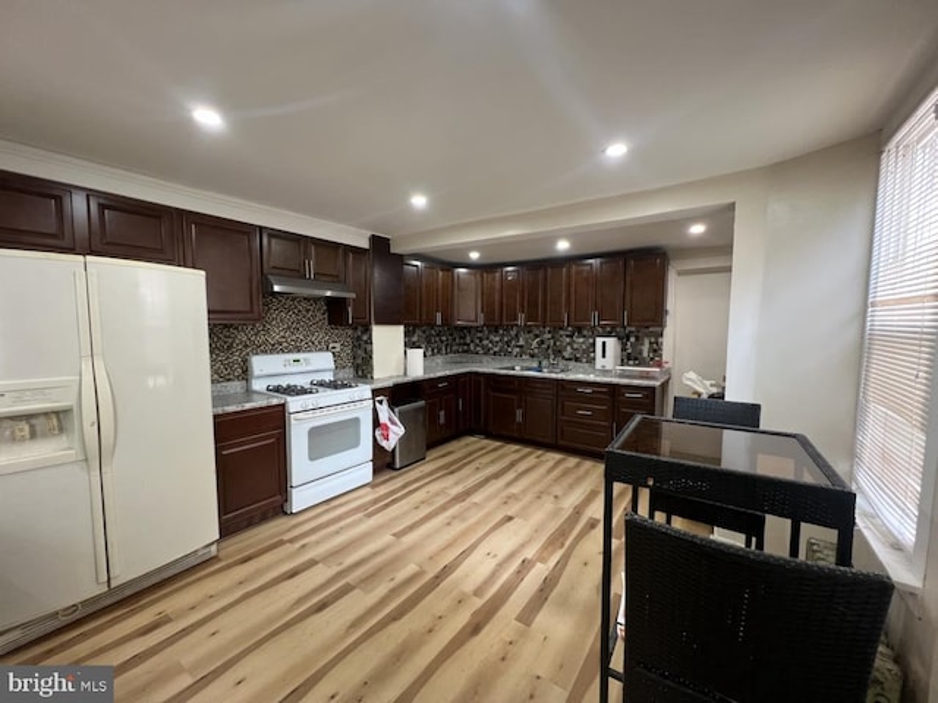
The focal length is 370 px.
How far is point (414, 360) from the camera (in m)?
4.090
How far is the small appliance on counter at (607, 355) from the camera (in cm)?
434.0
